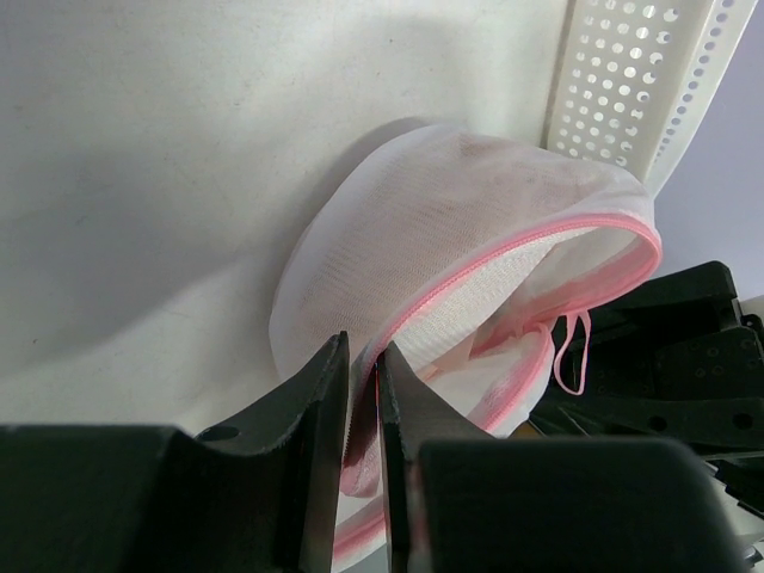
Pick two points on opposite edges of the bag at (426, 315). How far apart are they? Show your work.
True size: about 11.3 cm
Edges: (321, 210), (527, 416)
Size in pixels = sqrt((527 - 321)^2 + (416 - 210)^2) = 291 px
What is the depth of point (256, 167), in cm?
16.3
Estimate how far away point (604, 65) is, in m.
0.305
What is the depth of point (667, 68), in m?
0.278
